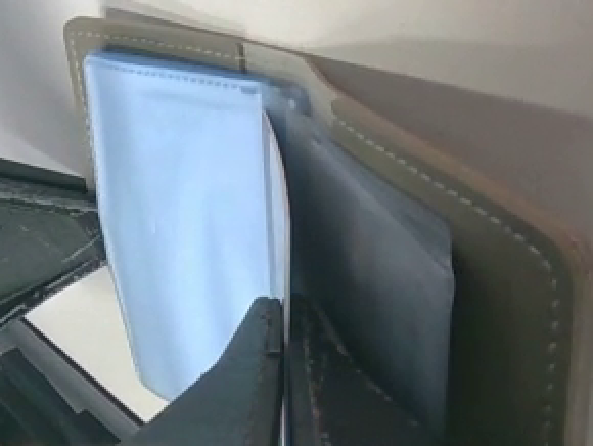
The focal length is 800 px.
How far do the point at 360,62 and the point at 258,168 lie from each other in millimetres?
34

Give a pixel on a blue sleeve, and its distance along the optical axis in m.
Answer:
(183,209), 0.189 m

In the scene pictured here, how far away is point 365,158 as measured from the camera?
145 millimetres

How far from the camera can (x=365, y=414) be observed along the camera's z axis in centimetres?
9.0

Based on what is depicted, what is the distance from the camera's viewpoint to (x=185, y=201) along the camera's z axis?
7.38 inches

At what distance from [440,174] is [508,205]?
0.013 meters

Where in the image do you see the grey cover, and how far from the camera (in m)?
[520, 291], 0.128 m

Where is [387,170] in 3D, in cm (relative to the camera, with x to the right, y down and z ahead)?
(1.6, -0.9, 14.1)

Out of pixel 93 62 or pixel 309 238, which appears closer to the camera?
pixel 309 238

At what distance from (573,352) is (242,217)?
0.251 feet

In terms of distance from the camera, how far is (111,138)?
19.1 centimetres

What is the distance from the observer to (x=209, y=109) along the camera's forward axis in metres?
0.170

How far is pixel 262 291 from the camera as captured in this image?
6.91 inches

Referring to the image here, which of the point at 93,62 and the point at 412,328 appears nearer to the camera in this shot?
the point at 412,328

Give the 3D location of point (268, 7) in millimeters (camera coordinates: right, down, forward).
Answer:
(-5, -42, 157)

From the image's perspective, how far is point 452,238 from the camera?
135mm

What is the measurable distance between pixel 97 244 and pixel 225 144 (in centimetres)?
6.4

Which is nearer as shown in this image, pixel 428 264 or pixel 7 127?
pixel 428 264

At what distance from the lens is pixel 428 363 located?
13.8 cm
